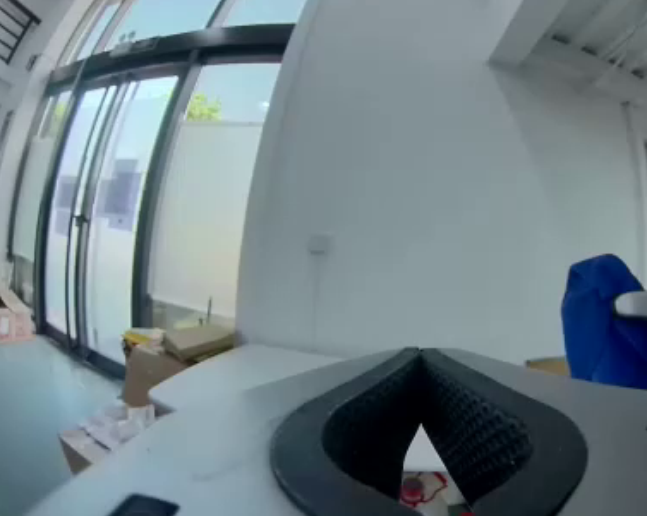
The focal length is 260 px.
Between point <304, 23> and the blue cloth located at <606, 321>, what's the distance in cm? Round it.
about 184 cm
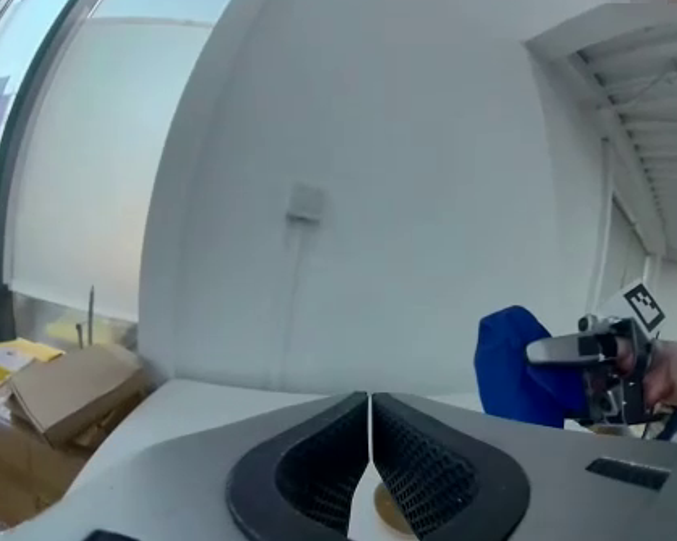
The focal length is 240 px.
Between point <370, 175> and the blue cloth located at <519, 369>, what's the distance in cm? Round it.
about 59 cm
